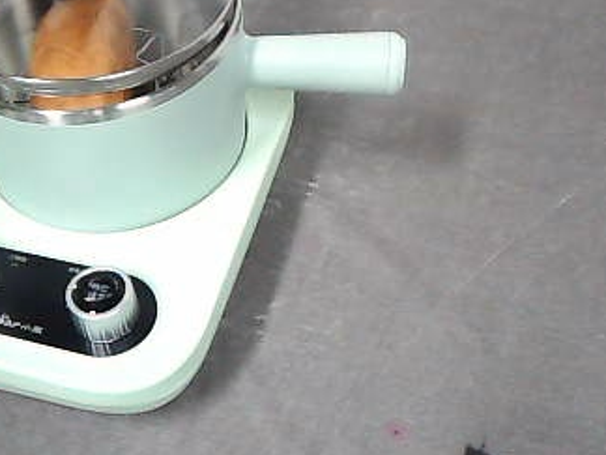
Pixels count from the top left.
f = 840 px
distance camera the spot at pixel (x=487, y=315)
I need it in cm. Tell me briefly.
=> The spot at pixel (x=487, y=315) appears at a camera distance of 47.8 cm.
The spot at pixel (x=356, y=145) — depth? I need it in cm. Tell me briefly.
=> From the viewpoint of this photo, the spot at pixel (x=356, y=145) is 56.4 cm away.
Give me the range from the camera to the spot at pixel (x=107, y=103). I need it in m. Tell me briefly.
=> The depth of the spot at pixel (x=107, y=103) is 0.379 m.
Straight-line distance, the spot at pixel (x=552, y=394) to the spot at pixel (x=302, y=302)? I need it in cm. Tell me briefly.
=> Going straight from the spot at pixel (x=552, y=394) to the spot at pixel (x=302, y=302) covers 13.9 cm.
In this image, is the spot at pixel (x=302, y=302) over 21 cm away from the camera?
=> yes
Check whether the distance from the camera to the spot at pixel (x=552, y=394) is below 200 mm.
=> no
